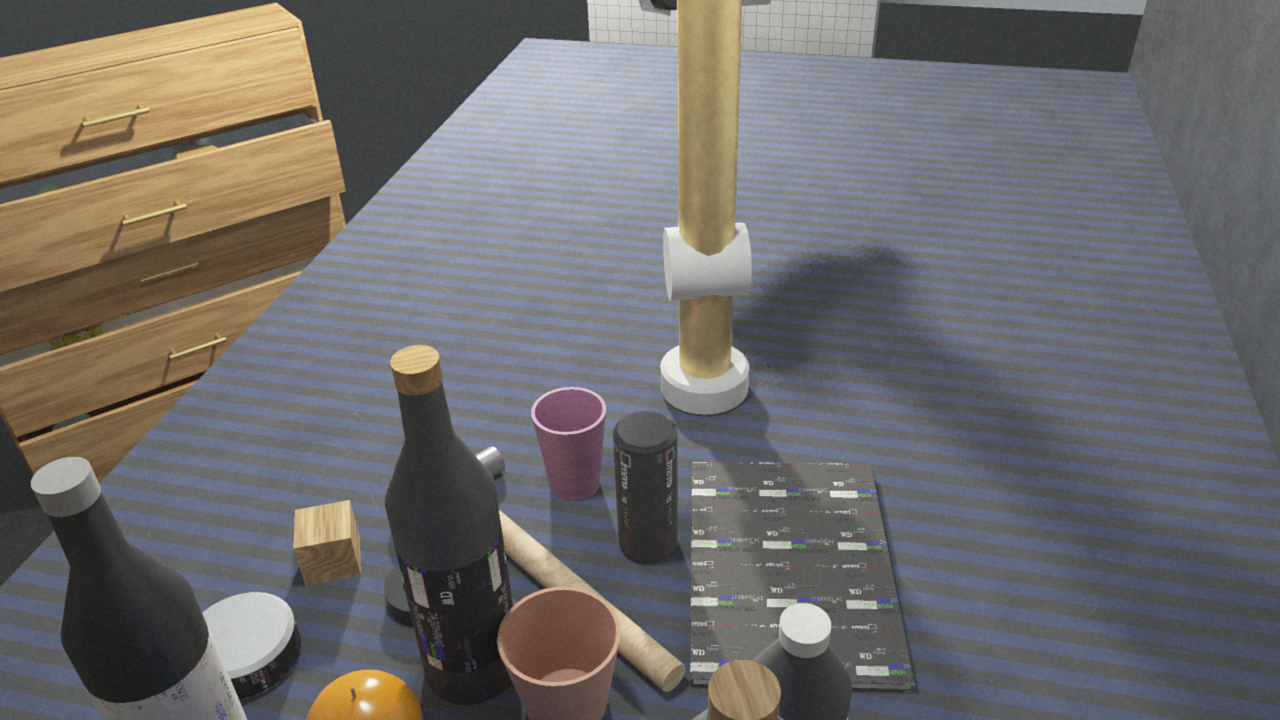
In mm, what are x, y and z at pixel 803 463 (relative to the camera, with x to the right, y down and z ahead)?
(157, 99, 986)

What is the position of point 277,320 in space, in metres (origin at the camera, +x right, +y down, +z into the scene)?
(-0.433, -0.047, 1.228)

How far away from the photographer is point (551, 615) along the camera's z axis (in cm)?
78.3

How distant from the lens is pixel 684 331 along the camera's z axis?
1036mm

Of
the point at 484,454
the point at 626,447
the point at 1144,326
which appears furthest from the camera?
the point at 1144,326

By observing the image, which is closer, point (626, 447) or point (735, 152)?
point (626, 447)

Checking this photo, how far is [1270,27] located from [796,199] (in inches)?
23.03

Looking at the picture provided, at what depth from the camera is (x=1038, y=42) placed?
169.19 inches

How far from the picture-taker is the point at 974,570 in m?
0.885

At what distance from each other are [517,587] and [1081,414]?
0.597 metres

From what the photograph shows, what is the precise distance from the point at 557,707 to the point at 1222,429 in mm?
727

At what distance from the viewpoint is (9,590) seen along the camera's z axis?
895mm

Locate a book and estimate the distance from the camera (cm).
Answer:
(789,559), 88.7 cm

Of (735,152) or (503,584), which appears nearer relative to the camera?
(503,584)

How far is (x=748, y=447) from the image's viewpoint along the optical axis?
102.2 centimetres

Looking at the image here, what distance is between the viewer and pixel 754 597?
854 mm

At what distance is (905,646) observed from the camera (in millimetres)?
811

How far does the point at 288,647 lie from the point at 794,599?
1.334 feet
